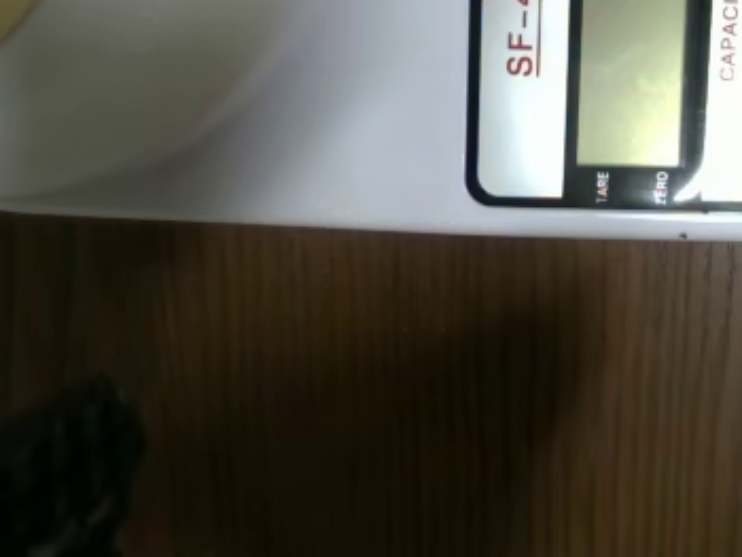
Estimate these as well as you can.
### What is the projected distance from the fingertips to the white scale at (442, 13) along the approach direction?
5 centimetres

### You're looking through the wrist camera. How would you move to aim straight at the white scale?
Left by 0 centimetres, up by 5 centimetres

